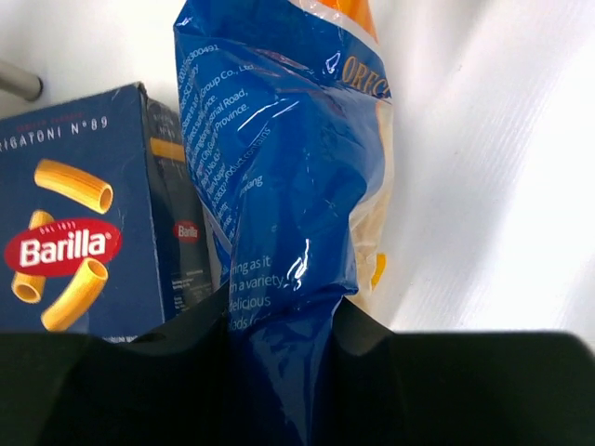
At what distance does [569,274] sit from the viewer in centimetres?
23.0

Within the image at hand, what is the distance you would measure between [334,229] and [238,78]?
57mm

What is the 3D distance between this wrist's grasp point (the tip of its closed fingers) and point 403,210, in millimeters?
136

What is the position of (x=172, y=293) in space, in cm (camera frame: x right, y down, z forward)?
(-7.7, 4.1, 22.6)

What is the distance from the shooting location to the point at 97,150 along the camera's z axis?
233 millimetres

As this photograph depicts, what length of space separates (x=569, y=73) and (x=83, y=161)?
321 mm

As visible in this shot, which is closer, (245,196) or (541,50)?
(245,196)

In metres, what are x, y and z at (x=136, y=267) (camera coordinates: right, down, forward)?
(-0.100, 0.025, 0.225)

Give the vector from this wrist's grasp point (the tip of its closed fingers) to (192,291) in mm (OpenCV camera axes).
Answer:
(-65, 27, 97)

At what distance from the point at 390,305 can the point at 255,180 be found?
18.7 centimetres

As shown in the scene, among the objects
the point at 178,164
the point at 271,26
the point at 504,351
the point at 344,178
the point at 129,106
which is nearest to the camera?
the point at 504,351

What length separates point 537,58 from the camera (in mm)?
240

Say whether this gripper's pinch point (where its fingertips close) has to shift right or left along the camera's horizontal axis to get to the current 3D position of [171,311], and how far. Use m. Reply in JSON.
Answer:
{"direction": "left", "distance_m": 0.071}

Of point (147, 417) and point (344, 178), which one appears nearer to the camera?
point (147, 417)

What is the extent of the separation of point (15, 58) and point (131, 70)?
0.444ft

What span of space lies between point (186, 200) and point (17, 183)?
111 millimetres

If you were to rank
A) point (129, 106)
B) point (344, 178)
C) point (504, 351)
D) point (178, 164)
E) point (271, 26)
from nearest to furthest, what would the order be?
point (504, 351)
point (344, 178)
point (271, 26)
point (129, 106)
point (178, 164)

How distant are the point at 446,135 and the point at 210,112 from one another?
0.192 m

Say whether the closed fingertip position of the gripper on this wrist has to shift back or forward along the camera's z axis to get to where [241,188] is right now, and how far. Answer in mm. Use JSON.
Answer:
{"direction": "back", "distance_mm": 45}

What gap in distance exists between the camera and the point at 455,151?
250 mm

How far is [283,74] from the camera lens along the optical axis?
11.5 cm

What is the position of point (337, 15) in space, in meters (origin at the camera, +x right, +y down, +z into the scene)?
(0.017, -0.088, 0.151)

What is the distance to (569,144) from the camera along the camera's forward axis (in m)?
0.233

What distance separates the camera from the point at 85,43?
0.331 meters

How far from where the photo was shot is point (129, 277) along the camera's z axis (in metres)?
0.226

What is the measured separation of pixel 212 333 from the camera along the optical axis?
0.259ft

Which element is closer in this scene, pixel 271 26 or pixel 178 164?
pixel 271 26
